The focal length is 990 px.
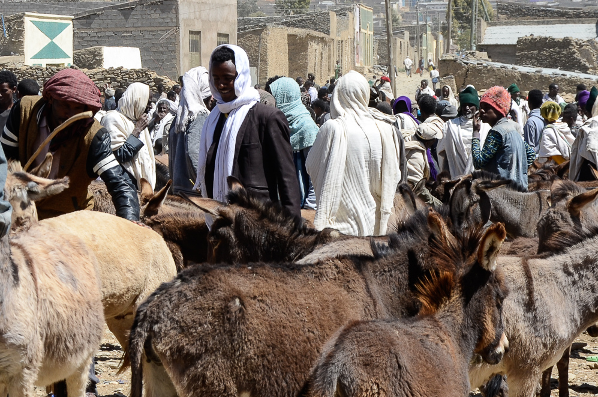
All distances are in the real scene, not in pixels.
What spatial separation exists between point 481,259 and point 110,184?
2.87 metres

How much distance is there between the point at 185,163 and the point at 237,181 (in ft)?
13.7

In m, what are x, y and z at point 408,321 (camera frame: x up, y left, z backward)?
(-0.54, -0.48, -4.42)

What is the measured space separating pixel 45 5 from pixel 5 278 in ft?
165

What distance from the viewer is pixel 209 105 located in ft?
47.8

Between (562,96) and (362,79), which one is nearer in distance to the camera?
(362,79)

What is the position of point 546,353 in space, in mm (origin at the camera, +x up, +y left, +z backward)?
(-884, -1399, -5753)

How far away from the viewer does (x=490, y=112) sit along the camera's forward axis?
1037 cm

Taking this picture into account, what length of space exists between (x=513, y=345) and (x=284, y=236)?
140cm

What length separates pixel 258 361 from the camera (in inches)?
166

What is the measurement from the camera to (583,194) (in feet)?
22.7

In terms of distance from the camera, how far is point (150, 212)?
7.24 metres

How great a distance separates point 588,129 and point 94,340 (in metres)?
8.32

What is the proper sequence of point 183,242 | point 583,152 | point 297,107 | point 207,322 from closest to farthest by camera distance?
point 207,322 < point 183,242 < point 297,107 < point 583,152

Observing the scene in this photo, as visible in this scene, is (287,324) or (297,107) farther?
(297,107)

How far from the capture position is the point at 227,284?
429 centimetres

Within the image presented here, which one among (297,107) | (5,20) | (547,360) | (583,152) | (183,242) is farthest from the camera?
(5,20)

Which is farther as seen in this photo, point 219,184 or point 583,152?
point 583,152

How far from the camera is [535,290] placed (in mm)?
5808

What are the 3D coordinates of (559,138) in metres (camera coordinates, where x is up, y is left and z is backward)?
(0.85, -3.74, -14.83)

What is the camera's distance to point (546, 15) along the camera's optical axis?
65411 millimetres

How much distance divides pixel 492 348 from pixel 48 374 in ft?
7.28

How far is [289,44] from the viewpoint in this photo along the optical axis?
139 feet
